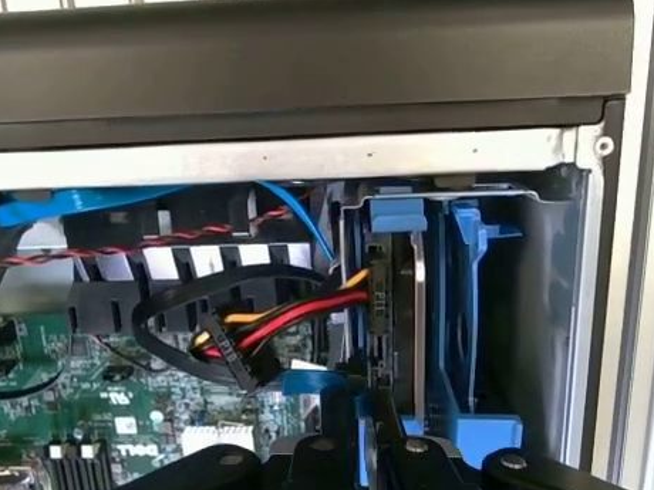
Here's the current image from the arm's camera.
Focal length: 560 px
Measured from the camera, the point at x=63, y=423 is 355 mm away.
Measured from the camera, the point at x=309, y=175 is 155 mm away.
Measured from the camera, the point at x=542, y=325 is 206 mm away.
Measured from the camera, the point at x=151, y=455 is 358 mm away.
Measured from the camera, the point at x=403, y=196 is 170 mm away.
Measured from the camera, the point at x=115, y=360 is 341 mm away.
